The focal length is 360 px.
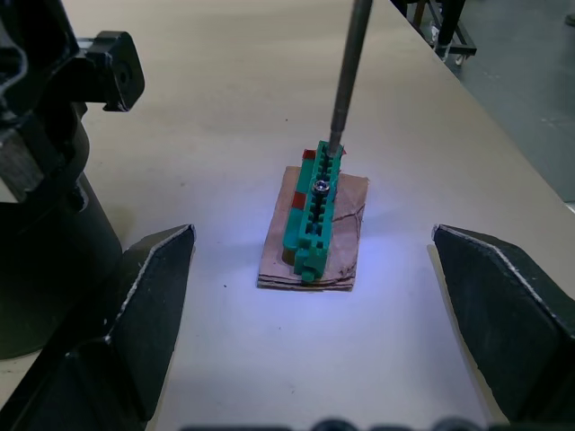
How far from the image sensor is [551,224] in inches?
4.44

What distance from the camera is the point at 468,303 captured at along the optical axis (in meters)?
0.079

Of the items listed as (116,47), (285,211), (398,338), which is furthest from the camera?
(285,211)

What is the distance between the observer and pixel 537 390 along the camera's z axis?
0.196 ft

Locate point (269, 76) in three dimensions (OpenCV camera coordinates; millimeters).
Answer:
(-9, -71, 182)

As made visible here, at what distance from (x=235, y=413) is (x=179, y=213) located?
2.54 inches

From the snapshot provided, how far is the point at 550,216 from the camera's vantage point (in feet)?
0.377

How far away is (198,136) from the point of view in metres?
0.147

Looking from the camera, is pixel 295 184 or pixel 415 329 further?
pixel 295 184

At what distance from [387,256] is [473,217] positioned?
0.114 feet

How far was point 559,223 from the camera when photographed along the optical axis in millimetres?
113

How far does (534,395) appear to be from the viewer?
6.0 cm

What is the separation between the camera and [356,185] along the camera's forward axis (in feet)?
0.394

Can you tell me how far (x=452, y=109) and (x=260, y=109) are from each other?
88mm

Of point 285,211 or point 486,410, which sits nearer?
point 486,410

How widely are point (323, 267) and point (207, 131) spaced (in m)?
0.087

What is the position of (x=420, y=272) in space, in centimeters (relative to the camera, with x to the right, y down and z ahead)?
(3.9, 1.7, 10.3)
